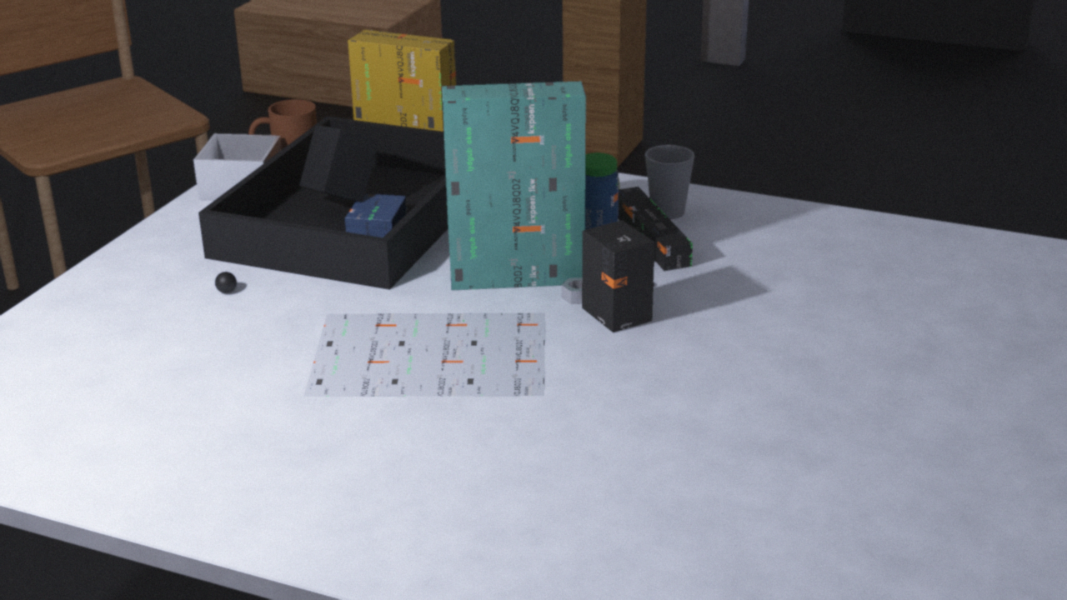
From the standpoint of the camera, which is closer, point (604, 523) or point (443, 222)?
point (604, 523)

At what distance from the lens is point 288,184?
2279mm

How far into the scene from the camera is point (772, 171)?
163.16 inches

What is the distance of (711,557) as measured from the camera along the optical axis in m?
1.483

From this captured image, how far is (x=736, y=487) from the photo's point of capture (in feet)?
5.209

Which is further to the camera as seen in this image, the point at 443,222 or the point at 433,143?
the point at 433,143

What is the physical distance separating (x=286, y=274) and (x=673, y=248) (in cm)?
55.5

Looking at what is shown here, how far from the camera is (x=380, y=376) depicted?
1.804m

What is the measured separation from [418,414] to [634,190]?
638 millimetres

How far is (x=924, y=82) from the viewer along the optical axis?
477.5cm

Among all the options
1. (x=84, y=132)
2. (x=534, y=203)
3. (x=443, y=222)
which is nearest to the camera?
(x=534, y=203)

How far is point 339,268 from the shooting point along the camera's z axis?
6.628ft

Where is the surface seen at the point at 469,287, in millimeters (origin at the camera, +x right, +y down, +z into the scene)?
(-89, -17, 2002)

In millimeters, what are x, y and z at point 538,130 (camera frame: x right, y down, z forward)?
(6, -225, 1897)

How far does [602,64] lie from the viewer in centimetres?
404.2

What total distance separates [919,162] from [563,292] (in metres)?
2.498

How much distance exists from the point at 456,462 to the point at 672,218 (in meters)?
0.708
